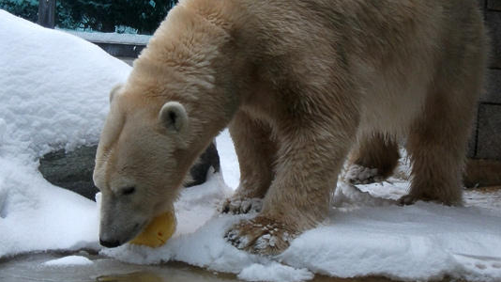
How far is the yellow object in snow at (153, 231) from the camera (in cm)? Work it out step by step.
Opposite edges: (138, 245), (173, 210)
Actual size ≈ 22.1 cm
Apparent size = √((173 − 138)² + (245 − 210)²) = 49 px
Focal length ≈ 640 px
Depth = focal length × actual size ÷ apparent size = 640 × 22.1 ÷ 49 = 288.7 cm
